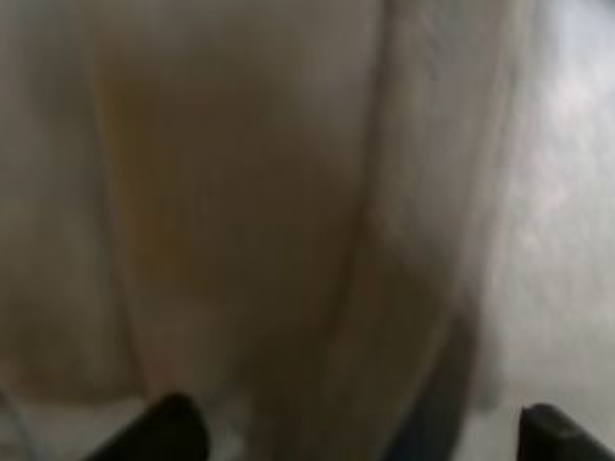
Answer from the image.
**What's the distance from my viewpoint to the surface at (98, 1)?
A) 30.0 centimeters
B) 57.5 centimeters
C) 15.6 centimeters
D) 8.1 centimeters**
D

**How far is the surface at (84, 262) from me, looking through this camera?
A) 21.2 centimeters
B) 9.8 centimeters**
B

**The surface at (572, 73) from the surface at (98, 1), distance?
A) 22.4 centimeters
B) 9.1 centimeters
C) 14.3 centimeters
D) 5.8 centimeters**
D

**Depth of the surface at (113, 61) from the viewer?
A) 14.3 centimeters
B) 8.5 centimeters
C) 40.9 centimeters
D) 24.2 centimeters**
B

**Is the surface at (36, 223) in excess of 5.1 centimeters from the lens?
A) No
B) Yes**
B

